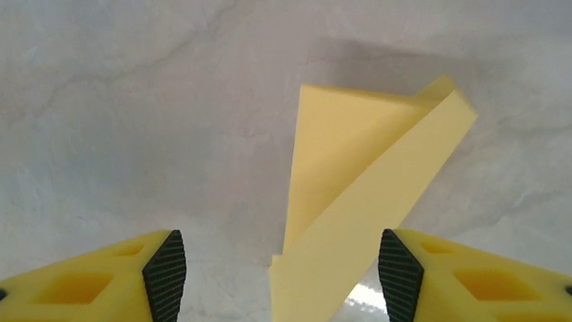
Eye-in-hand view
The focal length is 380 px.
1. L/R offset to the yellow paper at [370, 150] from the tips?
1.6 inches to the right
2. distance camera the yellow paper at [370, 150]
6.6 inches
